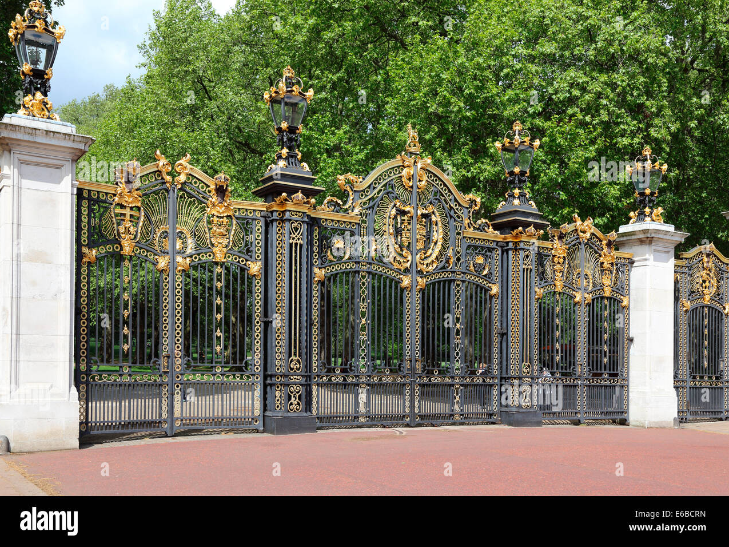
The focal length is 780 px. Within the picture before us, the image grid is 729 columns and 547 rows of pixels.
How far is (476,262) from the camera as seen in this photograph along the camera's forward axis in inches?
490

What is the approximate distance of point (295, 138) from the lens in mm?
11037

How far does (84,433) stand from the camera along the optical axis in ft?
29.9

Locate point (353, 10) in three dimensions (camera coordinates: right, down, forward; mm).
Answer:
(-333, -7638, 22577)

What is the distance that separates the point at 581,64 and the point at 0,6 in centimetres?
1374

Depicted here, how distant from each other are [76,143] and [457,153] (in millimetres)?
11717

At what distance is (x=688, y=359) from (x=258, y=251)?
8.96 m

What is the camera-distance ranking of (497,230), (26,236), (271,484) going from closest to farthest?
(271,484)
(26,236)
(497,230)

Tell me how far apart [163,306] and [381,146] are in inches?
528

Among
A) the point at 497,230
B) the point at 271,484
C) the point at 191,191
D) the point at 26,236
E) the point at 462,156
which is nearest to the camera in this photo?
the point at 271,484

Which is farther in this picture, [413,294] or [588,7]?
[588,7]

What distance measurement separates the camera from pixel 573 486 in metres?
6.87

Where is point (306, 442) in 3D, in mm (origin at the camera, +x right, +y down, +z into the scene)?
(-711, 2078, 9553)

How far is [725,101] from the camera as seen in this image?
20174mm

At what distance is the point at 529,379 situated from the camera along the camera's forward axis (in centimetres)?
1257

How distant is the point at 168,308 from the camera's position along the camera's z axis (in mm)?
9777

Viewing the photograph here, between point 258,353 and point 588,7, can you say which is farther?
point 588,7

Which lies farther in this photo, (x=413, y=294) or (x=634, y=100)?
(x=634, y=100)

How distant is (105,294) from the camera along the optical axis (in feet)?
30.9

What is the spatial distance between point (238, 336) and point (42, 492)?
4.43 metres

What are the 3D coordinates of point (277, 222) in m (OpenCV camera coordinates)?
(-1.19, -0.70, 10.66)

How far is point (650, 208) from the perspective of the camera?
14135mm

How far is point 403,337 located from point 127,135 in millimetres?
19316
